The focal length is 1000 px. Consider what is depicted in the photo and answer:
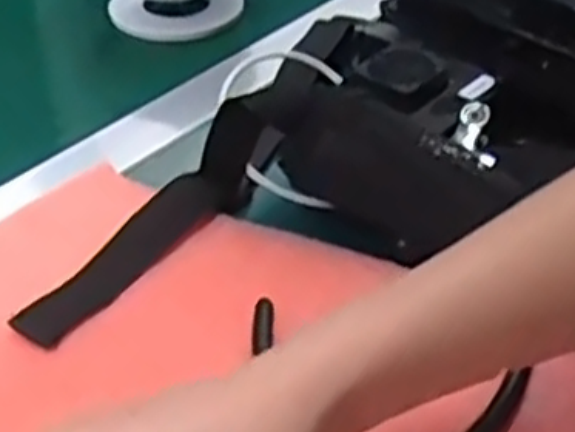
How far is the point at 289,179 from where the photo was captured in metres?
0.507

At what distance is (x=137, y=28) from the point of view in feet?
2.288

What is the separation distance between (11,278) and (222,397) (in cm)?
18.2

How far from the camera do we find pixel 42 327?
0.447 m

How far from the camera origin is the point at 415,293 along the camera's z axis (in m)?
0.318

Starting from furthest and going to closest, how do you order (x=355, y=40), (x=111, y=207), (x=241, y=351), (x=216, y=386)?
(x=355, y=40) > (x=111, y=207) > (x=241, y=351) > (x=216, y=386)

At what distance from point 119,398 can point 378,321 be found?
14.8 centimetres

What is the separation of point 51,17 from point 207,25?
1.495 feet

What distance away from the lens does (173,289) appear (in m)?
0.465

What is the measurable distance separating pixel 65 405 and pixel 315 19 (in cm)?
33.4

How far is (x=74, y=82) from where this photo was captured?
3.677 ft

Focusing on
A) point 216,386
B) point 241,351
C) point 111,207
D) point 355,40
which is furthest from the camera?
point 355,40

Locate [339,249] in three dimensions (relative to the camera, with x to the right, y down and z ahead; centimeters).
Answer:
(2.6, 1.6, 48.7)

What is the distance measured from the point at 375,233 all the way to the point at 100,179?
0.153m

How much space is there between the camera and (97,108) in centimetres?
112.9

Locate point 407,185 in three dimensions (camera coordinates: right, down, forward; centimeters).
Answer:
(5.6, -1.4, 45.9)

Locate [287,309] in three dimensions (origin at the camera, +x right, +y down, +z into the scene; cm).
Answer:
(0.0, 4.1, 44.9)

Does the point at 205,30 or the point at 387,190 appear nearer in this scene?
the point at 387,190

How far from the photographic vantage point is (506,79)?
548 mm

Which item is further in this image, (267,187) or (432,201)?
(267,187)

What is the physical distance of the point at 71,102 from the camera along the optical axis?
3.690ft

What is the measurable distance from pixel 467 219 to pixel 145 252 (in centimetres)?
15.5

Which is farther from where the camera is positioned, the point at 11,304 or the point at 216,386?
the point at 11,304
